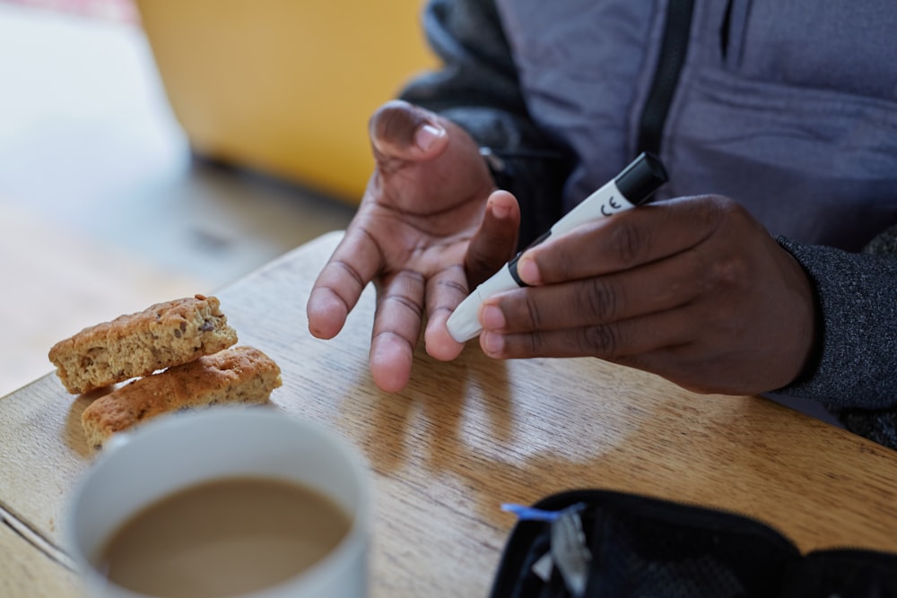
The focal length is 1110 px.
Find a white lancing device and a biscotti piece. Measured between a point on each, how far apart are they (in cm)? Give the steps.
White lancing device: pixel (582, 213), depth ≈ 43.0 cm
Biscotti piece: pixel (183, 391), depth ≈ 44.0 cm
Offset across the image ≈ 17.2 cm
Depth offset = 44.0 − 43.0 = 1.0 cm
Straight-line distance = √(offset across the image² + depth offset²) = √(17.2² + 1.0²) = 17.2 cm
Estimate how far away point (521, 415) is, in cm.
45.2
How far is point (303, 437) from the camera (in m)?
0.350
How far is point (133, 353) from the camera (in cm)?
44.9
